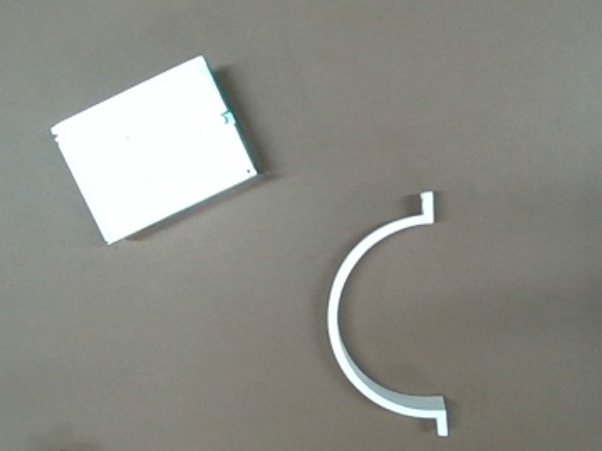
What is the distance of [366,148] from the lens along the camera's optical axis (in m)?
0.530

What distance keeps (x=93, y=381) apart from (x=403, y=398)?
265 millimetres

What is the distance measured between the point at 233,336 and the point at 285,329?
0.146 ft

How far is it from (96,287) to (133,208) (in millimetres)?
91

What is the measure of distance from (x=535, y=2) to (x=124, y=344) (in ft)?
1.439

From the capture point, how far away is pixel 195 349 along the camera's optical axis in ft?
1.816

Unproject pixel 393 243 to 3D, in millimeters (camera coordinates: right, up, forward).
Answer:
(77, -16, 534)

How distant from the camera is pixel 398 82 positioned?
1.721 ft

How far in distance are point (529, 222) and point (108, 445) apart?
1.334 feet

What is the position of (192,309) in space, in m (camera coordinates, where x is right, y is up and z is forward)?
(-0.091, -0.071, 0.551)

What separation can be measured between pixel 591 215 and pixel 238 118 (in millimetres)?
299

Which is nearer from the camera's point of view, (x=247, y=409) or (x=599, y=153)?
(x=599, y=153)

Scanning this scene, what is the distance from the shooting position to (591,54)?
0.511 metres

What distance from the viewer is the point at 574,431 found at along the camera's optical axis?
0.534 m

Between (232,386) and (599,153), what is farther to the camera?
(232,386)

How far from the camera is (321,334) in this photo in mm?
544

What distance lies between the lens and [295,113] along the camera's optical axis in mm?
533

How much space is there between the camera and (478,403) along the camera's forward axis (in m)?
0.539

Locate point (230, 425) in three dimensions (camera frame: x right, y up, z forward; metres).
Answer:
(-0.060, -0.172, 0.556)

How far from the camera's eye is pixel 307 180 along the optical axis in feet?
1.758
